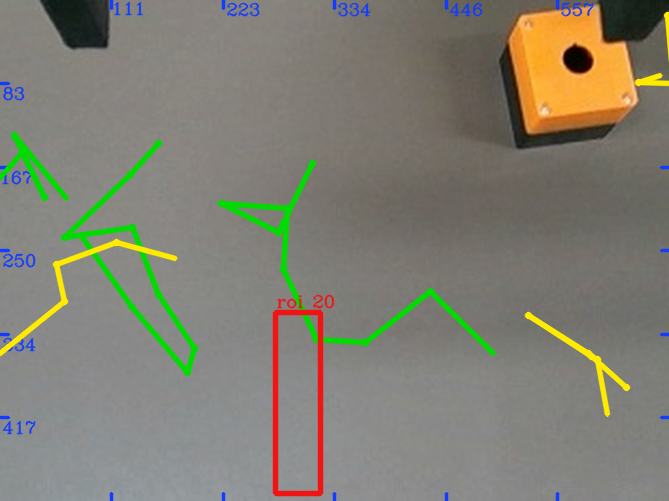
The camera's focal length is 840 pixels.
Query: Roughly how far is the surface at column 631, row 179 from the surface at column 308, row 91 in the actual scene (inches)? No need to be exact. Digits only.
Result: 10
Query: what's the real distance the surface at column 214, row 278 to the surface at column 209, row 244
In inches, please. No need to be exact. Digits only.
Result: 1
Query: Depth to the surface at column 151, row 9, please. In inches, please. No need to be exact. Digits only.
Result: 27
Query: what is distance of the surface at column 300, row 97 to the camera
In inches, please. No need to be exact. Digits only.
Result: 26
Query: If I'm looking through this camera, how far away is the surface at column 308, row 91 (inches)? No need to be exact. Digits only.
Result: 26
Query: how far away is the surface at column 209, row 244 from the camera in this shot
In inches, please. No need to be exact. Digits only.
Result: 25
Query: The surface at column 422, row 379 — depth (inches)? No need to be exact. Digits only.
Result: 24
